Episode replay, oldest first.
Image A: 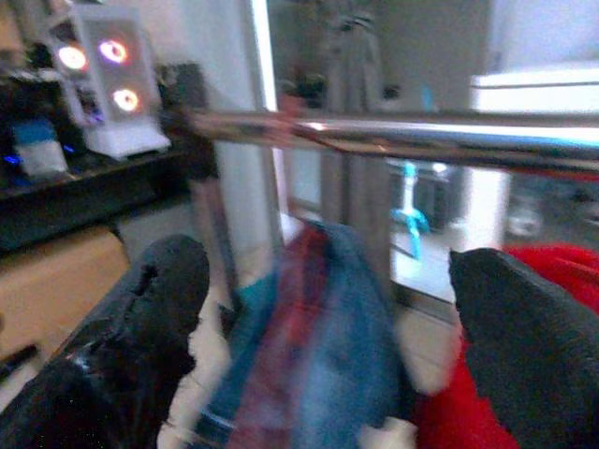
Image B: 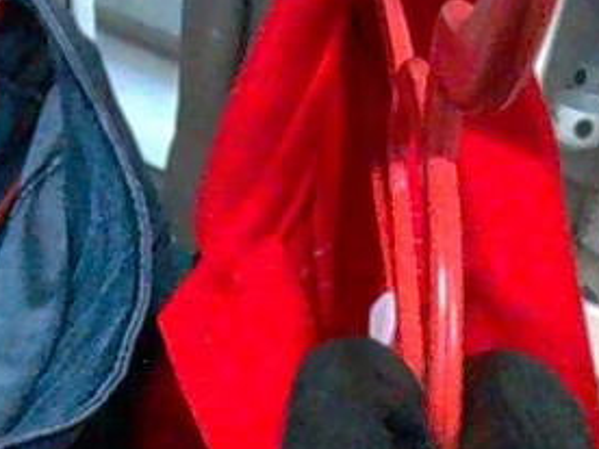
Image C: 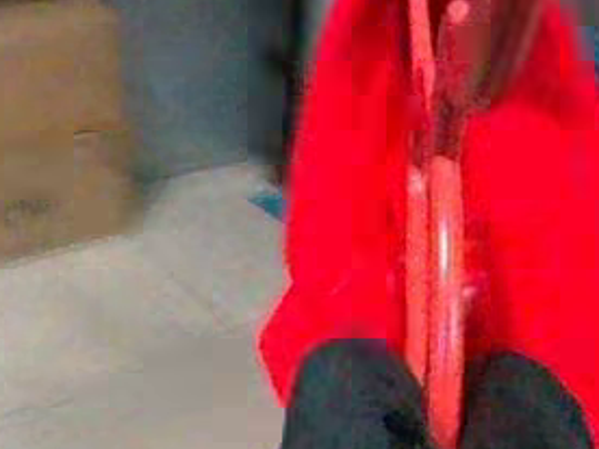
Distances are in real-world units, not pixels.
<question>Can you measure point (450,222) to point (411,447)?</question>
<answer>Around 3.2 cm</answer>
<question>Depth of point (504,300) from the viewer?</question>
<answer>Around 11.9 cm</answer>
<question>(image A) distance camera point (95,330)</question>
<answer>Around 6.2 cm</answer>
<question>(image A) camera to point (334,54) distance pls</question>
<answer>Around 97.7 cm</answer>
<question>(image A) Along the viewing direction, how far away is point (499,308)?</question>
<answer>Around 8.2 cm</answer>
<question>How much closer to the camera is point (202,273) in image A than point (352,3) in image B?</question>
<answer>8.9 cm</answer>
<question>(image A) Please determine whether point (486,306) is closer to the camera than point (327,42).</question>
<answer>Yes</answer>
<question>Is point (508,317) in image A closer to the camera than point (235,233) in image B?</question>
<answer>Yes</answer>
